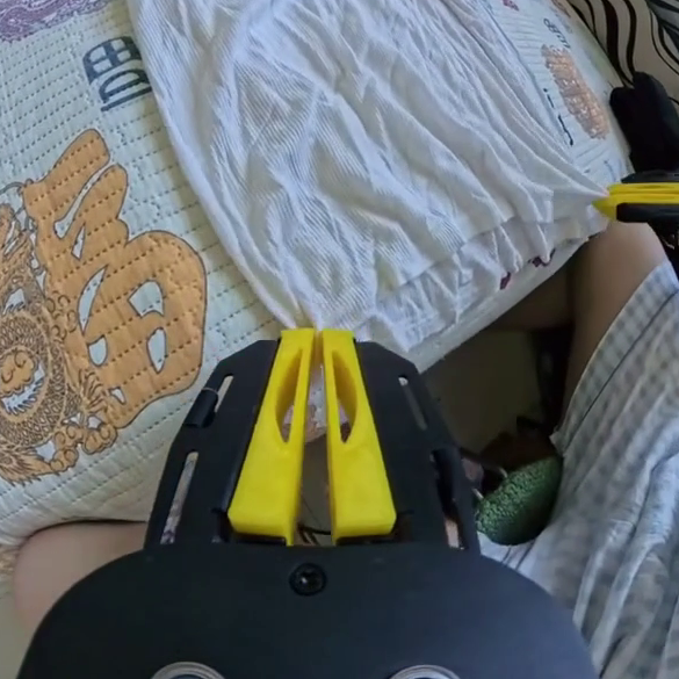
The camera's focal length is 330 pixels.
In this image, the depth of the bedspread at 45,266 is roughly 11.8 centimetres.
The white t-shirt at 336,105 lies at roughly 17.1 centimetres from the camera.
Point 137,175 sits 13.3 centimetres from the camera.
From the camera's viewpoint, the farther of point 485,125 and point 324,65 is point 485,125.
